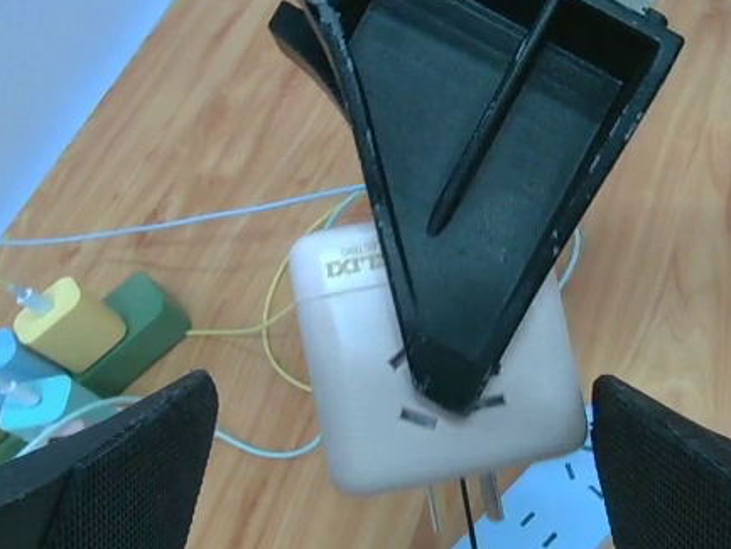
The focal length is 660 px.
Input: To narrow the gap between the white USB charger and the plug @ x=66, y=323 by nudging only the plug, which side of the plug do you touch, right or left, in the camera's view?
A: left B: right
Output: A
Input: For a person facing the camera, which one is on their right, the white USB charger or the plug?
A: the plug B: the white USB charger
Output: A
Input: With view-space z negative in front of the camera, would the plug or the white USB charger have a z of greater magnitude? Choose the white USB charger or the plug.
A: the white USB charger B: the plug
Output: B
